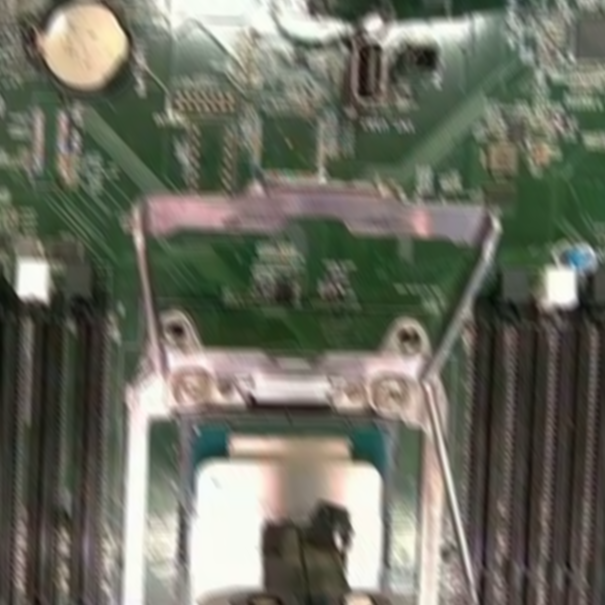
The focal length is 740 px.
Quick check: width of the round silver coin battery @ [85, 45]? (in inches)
1.0 inches
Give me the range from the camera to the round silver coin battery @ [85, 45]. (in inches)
6.7 inches
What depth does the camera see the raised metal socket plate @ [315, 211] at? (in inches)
6.6 inches
